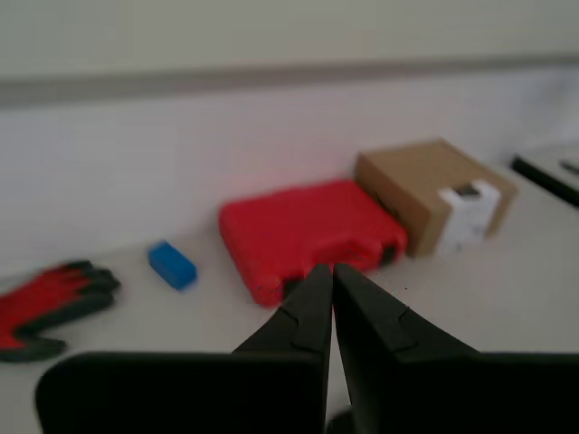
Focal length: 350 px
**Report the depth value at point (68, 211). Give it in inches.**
17.1in

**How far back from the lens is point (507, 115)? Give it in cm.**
72.5cm

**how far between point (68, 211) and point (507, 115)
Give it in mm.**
803mm

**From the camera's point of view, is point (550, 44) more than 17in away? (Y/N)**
Y

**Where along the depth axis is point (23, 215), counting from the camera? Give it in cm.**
41.3cm

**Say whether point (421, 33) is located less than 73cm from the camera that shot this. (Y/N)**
Y

